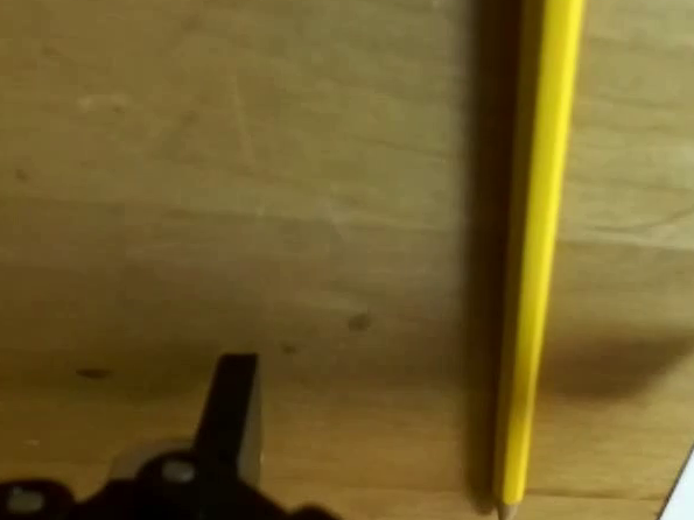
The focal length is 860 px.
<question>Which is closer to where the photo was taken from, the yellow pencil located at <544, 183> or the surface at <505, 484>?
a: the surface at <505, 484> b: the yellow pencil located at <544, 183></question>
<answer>b</answer>
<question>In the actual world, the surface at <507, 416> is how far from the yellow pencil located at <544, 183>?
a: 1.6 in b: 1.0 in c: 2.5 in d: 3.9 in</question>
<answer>c</answer>
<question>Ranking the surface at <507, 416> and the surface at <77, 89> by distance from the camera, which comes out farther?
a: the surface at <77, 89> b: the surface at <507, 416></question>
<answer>b</answer>
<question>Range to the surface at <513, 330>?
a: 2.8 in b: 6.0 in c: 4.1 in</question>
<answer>b</answer>
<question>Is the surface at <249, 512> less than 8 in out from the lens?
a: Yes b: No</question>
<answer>a</answer>
